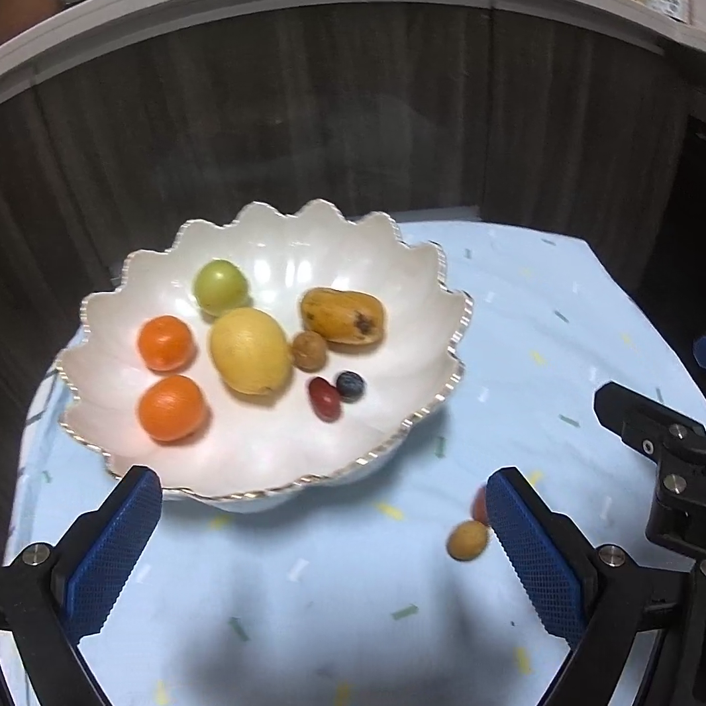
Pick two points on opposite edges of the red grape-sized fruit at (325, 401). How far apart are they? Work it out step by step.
Actual size ≈ 3.1 cm
Endpoints: (317, 377), (332, 421)
Size in pixels = √((332 − 317)² + (421 − 377)²) = 46 px
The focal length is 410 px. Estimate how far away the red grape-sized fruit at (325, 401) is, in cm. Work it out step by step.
Depth = focal length × actual size / size in pixels = 410 × 3.1 / 46 = 27.6 cm
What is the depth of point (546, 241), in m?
0.382
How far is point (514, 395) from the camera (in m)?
0.268
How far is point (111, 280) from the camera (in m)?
0.574
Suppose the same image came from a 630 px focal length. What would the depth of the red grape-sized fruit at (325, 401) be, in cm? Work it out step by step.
Depth = focal length × actual size / size in pixels = 630 × 3.1 / 46 = 42.5 cm
